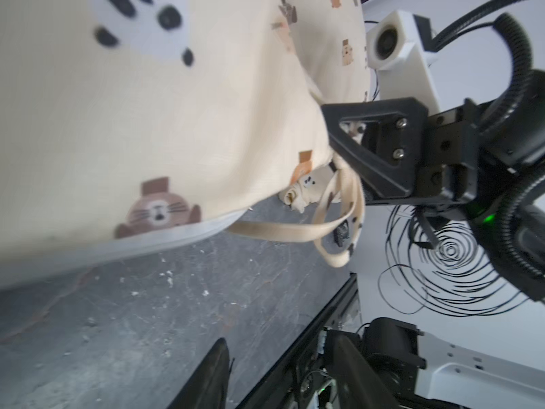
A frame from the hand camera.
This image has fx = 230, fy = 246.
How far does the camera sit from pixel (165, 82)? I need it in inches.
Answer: 2.8 in
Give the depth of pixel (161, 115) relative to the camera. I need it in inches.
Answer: 2.7 in
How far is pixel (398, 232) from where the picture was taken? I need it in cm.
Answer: 59.1 cm
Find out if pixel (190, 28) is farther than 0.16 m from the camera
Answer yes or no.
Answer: no
